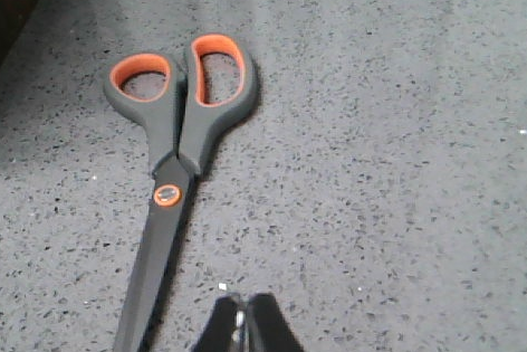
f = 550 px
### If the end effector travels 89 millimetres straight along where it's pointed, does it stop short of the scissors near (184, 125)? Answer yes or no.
Yes.

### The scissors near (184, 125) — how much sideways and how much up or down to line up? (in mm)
26 left, then 9 up

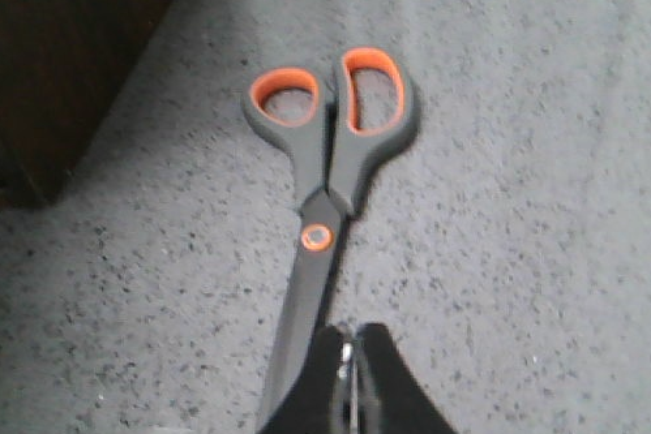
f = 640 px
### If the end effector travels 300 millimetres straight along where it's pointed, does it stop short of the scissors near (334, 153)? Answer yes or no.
No.

